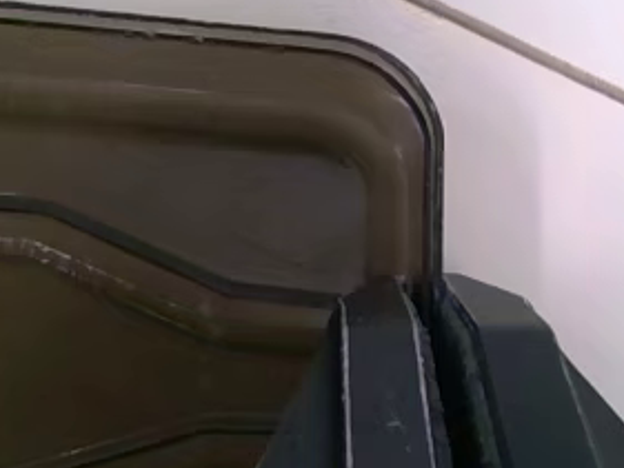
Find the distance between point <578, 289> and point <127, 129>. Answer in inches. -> 2.3 in.
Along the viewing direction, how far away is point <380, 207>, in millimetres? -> 107 mm.
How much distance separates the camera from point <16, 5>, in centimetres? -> 10.9 cm.
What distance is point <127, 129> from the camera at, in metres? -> 0.108 m.
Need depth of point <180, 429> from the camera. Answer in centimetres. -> 9.7 cm.
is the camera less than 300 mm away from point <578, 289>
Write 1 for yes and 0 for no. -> 1
